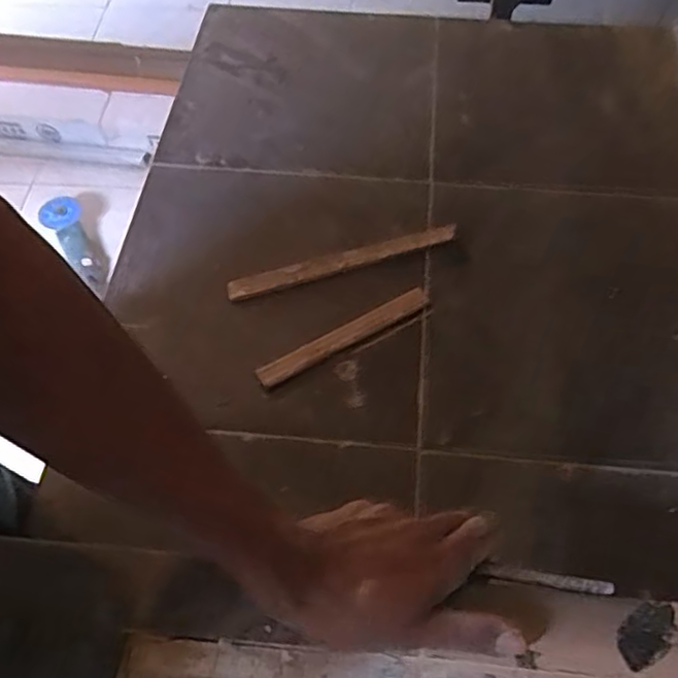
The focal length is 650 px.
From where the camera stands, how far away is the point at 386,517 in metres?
0.403

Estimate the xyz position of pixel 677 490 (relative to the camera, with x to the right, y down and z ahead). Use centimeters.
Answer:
(26.6, 12.0, 51.4)

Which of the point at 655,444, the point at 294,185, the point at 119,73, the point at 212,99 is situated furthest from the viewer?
the point at 119,73

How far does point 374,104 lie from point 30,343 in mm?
572

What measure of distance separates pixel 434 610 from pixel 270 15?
775 mm

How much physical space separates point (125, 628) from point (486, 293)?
423 mm

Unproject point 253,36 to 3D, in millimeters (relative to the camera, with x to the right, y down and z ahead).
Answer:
(-108, -384, 832)

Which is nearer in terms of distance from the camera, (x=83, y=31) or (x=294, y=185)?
(x=294, y=185)

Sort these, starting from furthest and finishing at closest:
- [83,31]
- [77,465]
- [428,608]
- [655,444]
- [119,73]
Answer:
[83,31] → [119,73] → [655,444] → [428,608] → [77,465]

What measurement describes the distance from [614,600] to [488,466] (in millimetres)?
151

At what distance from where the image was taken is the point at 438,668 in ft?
1.237

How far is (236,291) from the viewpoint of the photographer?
1.973 ft

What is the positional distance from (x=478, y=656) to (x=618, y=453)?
0.232 meters

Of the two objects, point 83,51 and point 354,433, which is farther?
point 83,51

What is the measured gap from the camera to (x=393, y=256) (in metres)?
0.628

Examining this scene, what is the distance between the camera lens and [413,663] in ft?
1.245

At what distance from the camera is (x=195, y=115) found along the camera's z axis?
0.732 m

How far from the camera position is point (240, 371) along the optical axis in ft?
1.984

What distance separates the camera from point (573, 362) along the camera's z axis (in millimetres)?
580

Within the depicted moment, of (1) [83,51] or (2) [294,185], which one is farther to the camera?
(1) [83,51]

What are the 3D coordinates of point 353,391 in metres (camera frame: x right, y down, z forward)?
(0.013, 0.044, 0.554)

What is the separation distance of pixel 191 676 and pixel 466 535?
18.0 centimetres

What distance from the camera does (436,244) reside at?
0.638m
